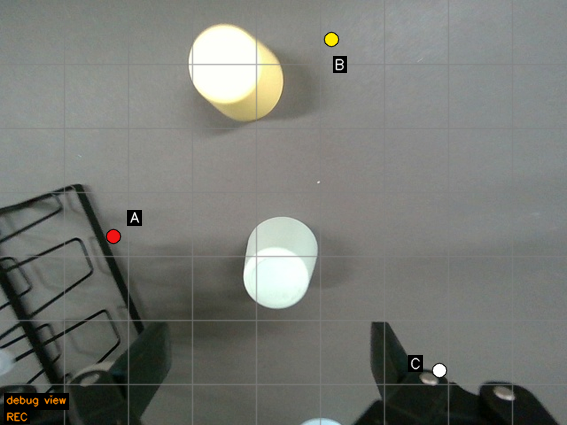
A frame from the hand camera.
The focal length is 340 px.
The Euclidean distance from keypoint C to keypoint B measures 0.384 m.
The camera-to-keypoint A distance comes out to 0.379 m.
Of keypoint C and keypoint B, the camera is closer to keypoint B.
